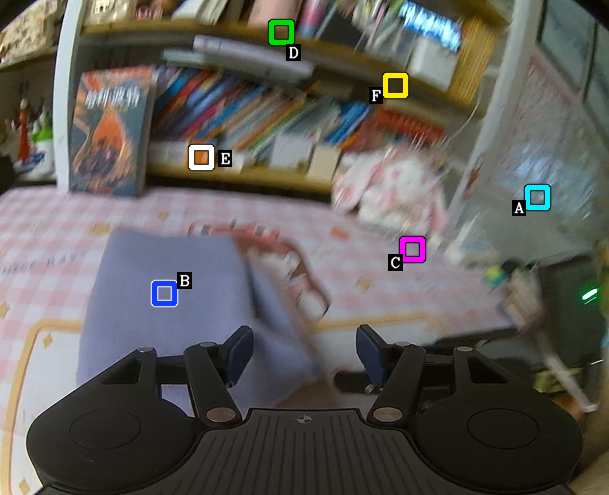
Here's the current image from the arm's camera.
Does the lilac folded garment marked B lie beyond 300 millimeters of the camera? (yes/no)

no

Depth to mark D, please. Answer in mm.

369

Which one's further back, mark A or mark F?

mark A

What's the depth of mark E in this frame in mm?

501

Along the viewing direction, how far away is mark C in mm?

525

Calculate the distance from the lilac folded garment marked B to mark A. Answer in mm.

1713

